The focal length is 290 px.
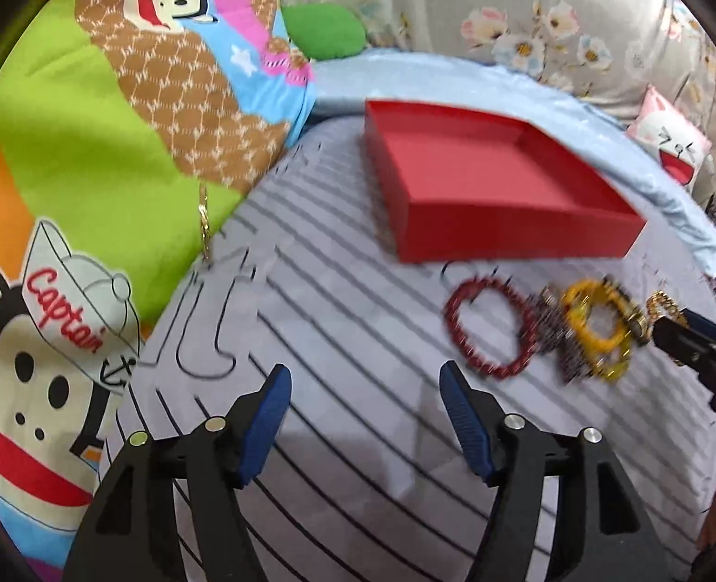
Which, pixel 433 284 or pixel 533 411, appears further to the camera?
pixel 433 284

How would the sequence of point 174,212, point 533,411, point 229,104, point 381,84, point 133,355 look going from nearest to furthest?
point 533,411 < point 133,355 < point 174,212 < point 229,104 < point 381,84

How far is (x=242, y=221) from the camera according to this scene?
20.9cm

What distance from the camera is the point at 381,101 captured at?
0.951ft

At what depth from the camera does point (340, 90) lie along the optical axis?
36.8 cm

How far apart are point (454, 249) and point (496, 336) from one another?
60 mm

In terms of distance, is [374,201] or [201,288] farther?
[374,201]

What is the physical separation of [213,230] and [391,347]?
17.2 centimetres

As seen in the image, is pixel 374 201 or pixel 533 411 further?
pixel 374 201

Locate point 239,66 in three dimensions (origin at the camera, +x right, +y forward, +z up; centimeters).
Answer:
(-16.4, 27.8, 30.7)

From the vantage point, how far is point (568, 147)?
1.062 feet

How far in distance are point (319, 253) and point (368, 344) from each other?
7.3 cm

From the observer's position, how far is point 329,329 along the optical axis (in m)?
0.151

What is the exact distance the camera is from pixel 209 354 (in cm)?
13.8

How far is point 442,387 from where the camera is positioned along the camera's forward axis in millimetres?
117

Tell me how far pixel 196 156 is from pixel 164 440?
28.2cm

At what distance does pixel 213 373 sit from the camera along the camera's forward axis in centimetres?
13.2

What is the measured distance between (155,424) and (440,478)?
5.64 inches

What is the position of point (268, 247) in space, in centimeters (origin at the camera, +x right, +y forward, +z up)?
(-6.2, 18.9, 3.0)

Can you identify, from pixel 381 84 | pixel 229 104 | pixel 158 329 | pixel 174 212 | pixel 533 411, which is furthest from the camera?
pixel 381 84

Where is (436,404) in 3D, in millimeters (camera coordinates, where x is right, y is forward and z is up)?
(37, 126, -55)

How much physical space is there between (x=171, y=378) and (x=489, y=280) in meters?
0.201

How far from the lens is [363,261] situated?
0.183 meters
